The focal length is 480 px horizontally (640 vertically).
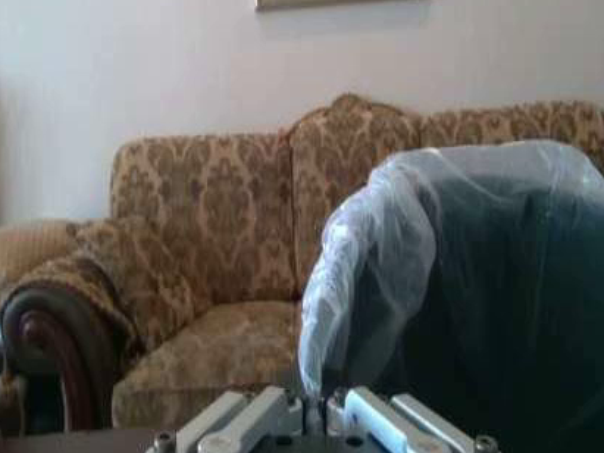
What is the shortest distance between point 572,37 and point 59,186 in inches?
97.27

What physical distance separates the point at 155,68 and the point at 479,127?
1457 mm

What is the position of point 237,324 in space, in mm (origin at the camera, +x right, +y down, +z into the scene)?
(-223, 249, 1629)

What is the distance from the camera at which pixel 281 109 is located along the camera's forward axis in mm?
2246

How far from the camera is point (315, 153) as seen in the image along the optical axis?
78.25 inches

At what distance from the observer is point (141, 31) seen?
219.7 cm

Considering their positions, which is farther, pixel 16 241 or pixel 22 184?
pixel 22 184

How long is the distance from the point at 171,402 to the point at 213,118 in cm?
117.7

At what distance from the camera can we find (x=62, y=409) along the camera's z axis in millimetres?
1433

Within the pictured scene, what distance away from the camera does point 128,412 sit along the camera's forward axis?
1342mm

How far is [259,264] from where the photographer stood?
1.924 meters

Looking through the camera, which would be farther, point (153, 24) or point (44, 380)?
point (153, 24)

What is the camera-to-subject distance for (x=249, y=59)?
7.298 feet

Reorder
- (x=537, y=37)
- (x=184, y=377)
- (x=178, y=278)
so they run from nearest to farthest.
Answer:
(x=184, y=377)
(x=178, y=278)
(x=537, y=37)

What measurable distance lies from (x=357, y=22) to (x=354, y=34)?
0.139 ft

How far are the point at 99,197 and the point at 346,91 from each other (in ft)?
4.039

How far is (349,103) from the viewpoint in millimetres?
2129

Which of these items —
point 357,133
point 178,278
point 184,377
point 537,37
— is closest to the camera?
point 184,377

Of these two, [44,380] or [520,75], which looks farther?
[520,75]

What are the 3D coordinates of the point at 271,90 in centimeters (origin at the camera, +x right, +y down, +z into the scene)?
(-14.8, -48.0, 223.8)

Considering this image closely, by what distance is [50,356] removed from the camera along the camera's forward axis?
1364 mm

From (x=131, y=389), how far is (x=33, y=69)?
1.459 metres

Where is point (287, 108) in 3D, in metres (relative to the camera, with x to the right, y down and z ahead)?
(-0.072, -0.419, 2.247)
